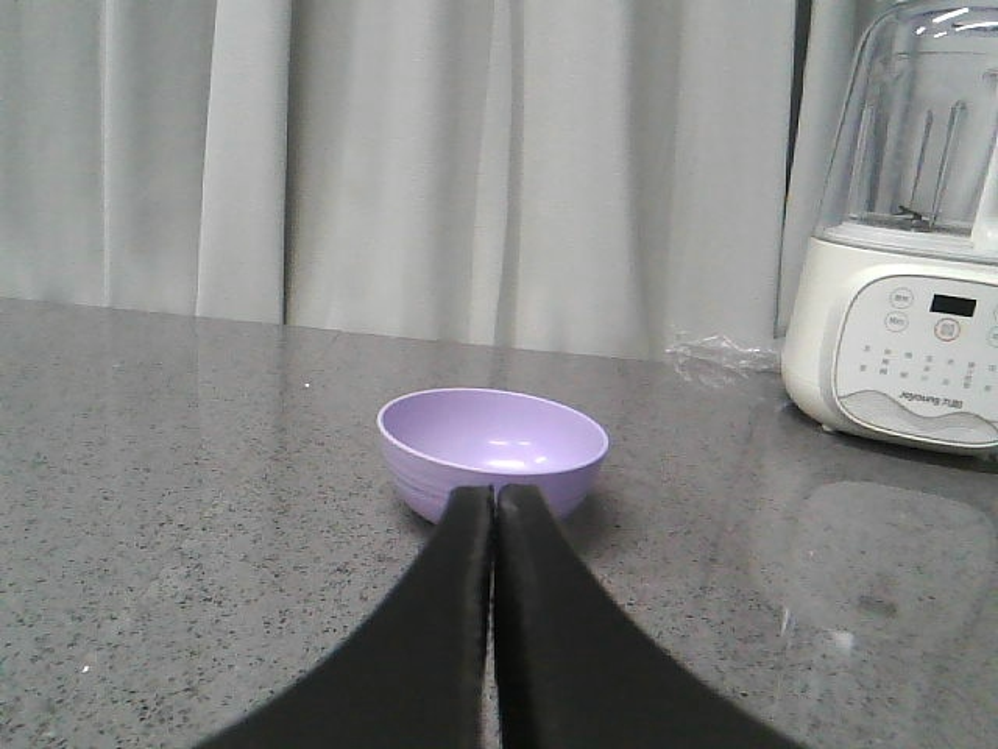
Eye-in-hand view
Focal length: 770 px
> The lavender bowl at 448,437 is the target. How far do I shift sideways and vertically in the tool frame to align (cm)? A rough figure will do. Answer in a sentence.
To center the lavender bowl at 448,437 on the tool axis, the gripper moves 3 centimetres left and 16 centimetres down.
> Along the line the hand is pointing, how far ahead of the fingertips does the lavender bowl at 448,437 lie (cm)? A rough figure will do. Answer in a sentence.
The approach-axis offset between the TCP and the lavender bowl at 448,437 is 34 centimetres.
